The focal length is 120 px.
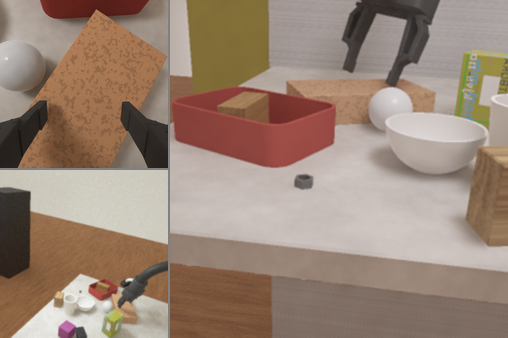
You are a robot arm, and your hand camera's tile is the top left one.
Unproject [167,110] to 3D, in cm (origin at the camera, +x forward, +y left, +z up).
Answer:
(18.3, -12.6, -4.0)

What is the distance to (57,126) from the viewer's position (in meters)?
0.126

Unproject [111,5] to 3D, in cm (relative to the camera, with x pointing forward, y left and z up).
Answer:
(16.9, -3.7, 10.9)

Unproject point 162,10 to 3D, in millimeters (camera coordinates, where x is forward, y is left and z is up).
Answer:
(204, -131, 124)

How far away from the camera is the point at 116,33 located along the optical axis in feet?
0.475

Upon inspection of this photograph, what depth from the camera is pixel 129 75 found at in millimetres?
140

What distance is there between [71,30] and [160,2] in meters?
0.160

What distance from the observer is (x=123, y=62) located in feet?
0.463

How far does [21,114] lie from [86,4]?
168 mm

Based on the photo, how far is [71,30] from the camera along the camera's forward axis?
0.601 feet

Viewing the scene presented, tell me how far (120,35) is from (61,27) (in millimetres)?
90

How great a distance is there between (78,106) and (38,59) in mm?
66

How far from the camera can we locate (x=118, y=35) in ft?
0.475

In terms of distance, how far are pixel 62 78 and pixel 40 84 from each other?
5.2 cm

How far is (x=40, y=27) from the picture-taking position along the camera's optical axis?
179 mm

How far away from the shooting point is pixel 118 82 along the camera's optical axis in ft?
0.452

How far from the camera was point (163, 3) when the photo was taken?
0.205 meters

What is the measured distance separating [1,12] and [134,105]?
8.54 inches

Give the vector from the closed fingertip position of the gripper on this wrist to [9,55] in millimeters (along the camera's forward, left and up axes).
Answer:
(-4, 69, 52)
